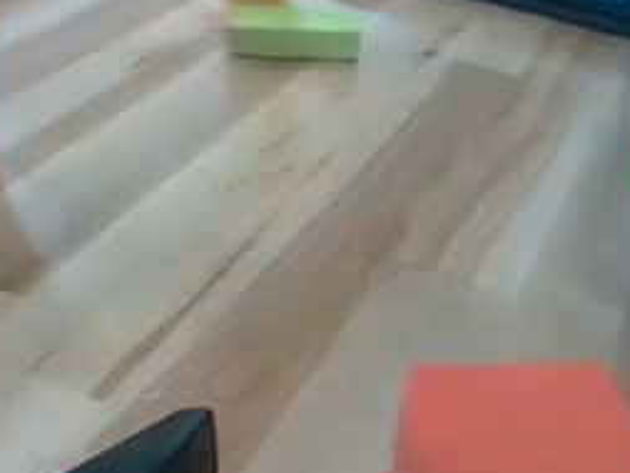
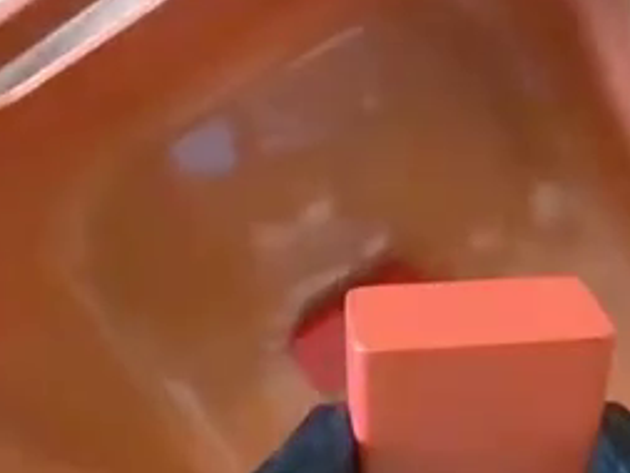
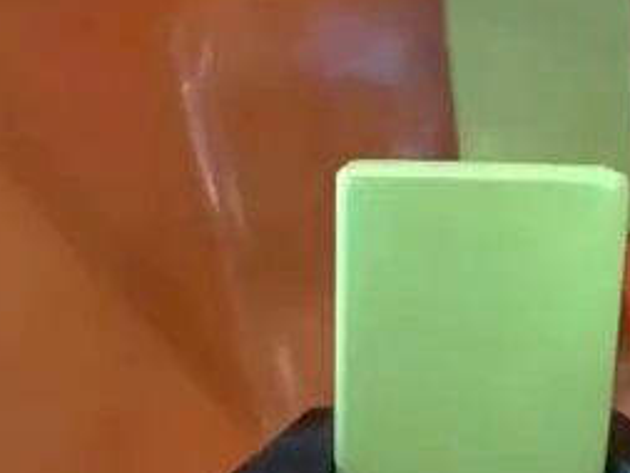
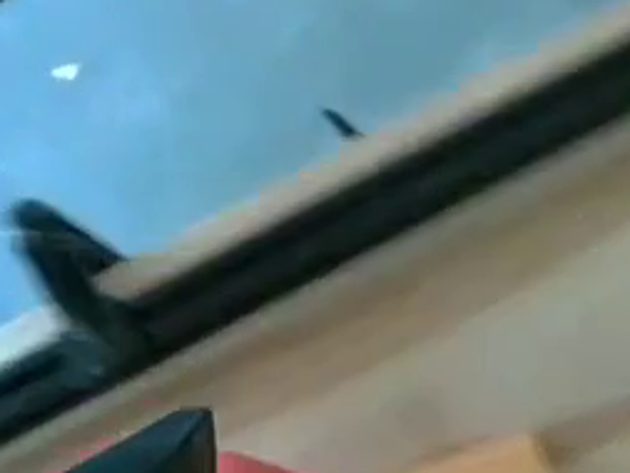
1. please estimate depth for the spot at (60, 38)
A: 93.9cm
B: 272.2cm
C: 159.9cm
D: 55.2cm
C: 159.9cm
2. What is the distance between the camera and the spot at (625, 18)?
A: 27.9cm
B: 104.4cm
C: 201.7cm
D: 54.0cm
A: 27.9cm
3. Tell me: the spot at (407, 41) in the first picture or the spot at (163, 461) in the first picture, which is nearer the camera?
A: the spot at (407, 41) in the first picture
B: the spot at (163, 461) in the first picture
B: the spot at (163, 461) in the first picture
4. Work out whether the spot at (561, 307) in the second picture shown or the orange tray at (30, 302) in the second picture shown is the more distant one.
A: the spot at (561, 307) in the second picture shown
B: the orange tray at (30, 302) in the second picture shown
B: the orange tray at (30, 302) in the second picture shown
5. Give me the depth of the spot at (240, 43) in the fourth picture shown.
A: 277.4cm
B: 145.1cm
B: 145.1cm
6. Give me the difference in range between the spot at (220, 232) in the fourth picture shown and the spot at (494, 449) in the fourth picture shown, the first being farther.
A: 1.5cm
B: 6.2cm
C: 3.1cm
B: 6.2cm
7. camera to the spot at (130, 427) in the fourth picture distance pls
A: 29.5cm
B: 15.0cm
A: 29.5cm
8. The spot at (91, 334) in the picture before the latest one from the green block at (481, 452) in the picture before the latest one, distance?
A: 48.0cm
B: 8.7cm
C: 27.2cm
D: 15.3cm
B: 8.7cm
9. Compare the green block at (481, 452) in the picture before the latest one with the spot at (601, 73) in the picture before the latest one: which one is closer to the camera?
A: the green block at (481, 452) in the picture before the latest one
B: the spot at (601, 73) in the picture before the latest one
A: the green block at (481, 452) in the picture before the latest one
